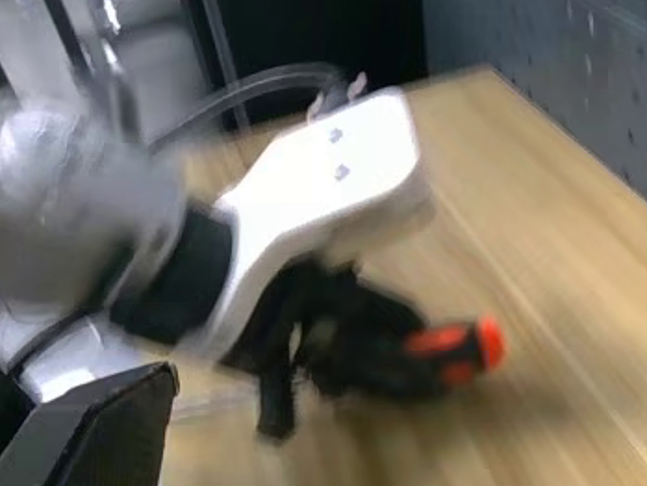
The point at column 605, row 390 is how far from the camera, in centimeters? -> 32.0
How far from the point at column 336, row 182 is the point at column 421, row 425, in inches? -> 5.1
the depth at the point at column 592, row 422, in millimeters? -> 308
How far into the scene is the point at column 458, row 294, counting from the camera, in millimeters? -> 387
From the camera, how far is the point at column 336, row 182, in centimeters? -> 26.2
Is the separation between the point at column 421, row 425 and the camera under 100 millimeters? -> no
